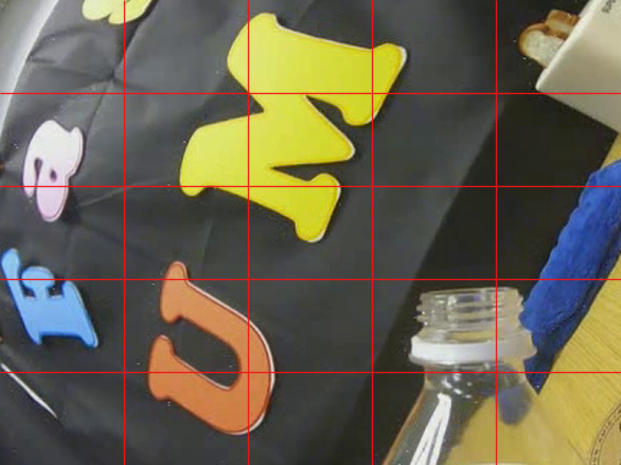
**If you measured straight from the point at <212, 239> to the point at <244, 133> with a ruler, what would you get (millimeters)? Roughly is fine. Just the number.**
197

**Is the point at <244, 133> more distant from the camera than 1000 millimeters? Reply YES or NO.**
NO

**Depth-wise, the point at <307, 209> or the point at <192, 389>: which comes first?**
point at <307, 209>

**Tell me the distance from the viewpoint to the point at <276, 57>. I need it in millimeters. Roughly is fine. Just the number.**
664

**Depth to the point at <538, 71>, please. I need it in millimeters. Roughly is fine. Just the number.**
539

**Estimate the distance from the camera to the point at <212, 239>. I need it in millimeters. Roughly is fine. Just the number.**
755

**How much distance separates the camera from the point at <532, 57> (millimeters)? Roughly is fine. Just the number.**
502

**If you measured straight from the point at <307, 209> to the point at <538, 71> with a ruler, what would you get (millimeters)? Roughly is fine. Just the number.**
383

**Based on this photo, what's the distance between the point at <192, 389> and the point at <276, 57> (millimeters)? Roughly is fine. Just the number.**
651

